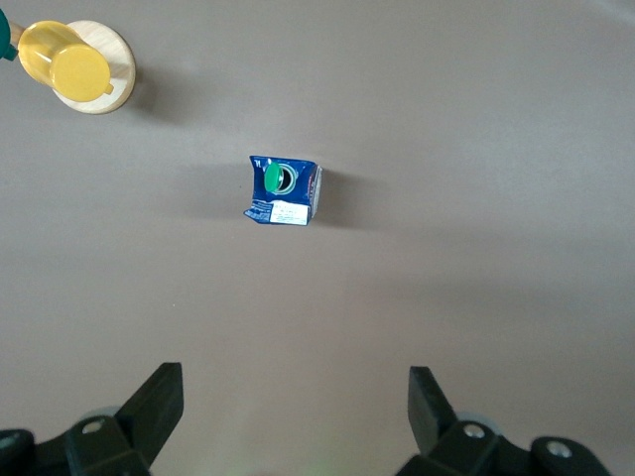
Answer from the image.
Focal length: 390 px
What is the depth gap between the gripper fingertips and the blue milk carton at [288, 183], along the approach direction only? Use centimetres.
Looks like 25.7 centimetres.
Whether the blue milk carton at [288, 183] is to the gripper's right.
No
